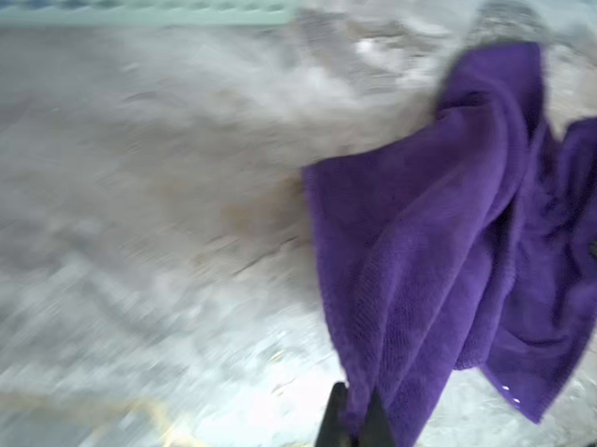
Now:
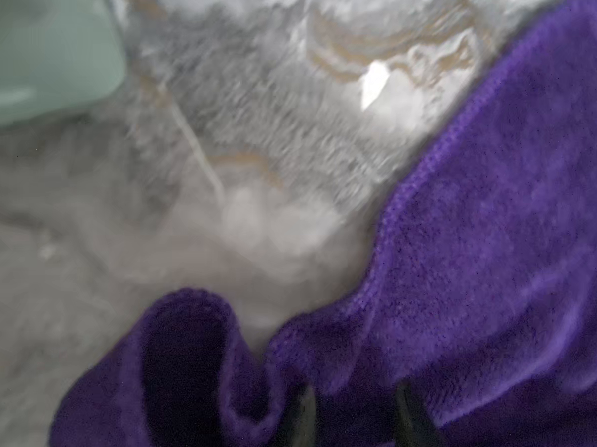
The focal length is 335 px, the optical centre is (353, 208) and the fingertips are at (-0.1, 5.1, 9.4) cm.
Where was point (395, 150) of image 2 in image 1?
[374, 70]
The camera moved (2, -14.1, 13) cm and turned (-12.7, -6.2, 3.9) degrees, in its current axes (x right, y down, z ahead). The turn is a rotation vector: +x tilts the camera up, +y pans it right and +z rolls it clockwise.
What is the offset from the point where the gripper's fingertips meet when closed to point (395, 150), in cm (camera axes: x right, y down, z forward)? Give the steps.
In image 1: (374, 70)
Lens distortion: small, but non-square pixels can throw off triangulation
Estimated depth ≈ 9.8 cm
Right of the camera = (x − centre x) × depth ÷ focal length = (395 − 353) × 9.8 ÷ 335 = 1.2 cm
Down from the camera = (y − centre y) × depth ÷ focal length = (150 − 208) × 9.8 ÷ 335 = -1.7 cm
Offset = (right, down, depth) − fingertips = (1.2, -1.7, 9.8) − (-0.1, 5.1, 9.4) = (1.3, -6.8, 0.4) cm
Between the fingers? no
